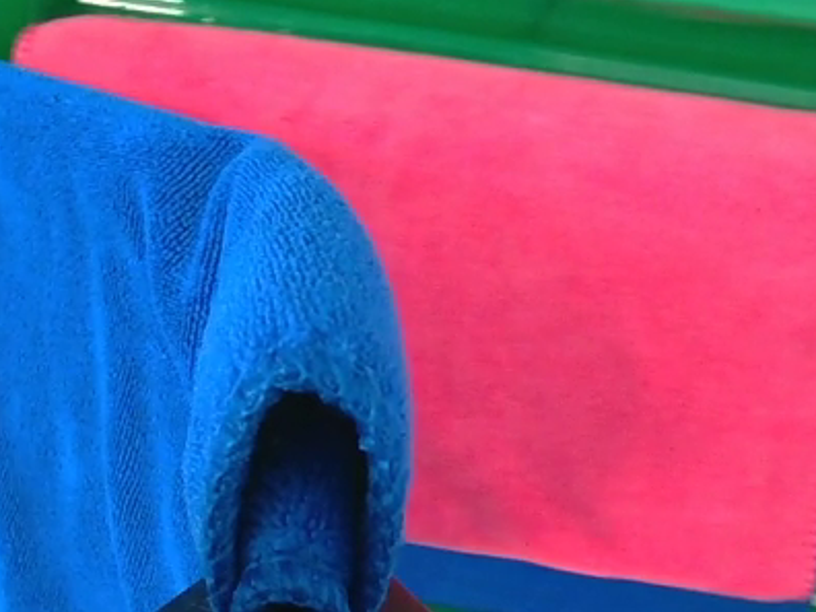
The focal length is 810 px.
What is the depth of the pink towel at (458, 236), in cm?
26.3
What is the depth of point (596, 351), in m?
0.266
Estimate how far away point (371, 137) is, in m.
0.251
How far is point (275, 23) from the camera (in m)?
0.262
